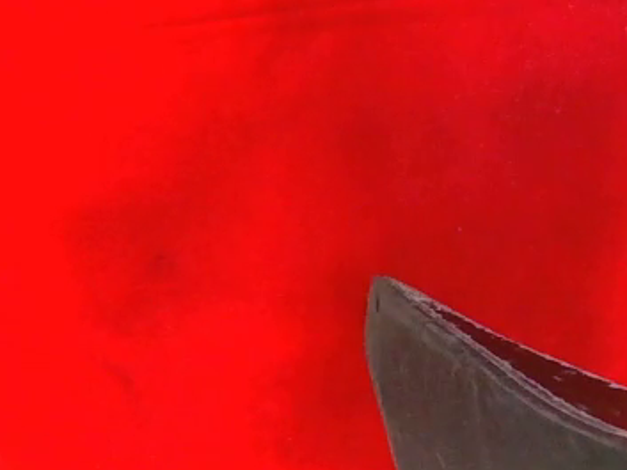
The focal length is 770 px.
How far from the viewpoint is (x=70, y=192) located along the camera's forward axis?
0.542 ft

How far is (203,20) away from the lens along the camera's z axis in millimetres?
157

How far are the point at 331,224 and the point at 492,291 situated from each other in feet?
0.110

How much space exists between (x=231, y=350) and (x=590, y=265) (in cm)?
7.2

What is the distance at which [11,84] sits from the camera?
0.162 meters

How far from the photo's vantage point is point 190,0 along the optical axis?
0.514 feet

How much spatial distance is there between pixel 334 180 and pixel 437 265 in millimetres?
26

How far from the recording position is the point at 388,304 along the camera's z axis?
0.463 ft

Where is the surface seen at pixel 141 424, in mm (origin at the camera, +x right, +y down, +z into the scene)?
(-40, 44, 174)

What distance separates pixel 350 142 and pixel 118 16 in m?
0.056

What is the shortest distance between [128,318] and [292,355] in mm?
37

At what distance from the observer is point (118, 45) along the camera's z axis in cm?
15.9

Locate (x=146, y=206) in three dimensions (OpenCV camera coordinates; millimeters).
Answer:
(-36, -6, 165)

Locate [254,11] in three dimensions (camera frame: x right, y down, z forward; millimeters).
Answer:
(-12, -46, 156)

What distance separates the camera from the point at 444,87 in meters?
0.156

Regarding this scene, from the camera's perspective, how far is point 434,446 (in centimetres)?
12.2

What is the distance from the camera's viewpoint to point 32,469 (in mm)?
178

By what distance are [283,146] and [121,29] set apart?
4.3cm
